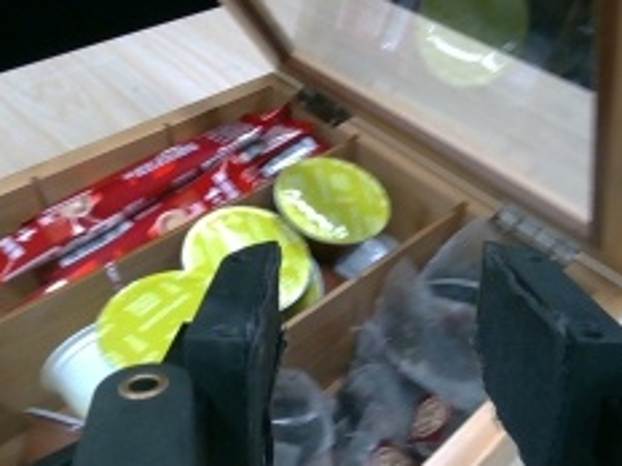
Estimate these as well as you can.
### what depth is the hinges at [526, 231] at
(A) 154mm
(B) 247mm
B

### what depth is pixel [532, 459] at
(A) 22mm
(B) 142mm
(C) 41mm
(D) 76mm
D

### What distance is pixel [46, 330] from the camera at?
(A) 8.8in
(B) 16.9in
A

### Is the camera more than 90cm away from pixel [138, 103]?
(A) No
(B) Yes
A

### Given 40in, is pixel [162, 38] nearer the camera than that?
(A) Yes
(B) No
A

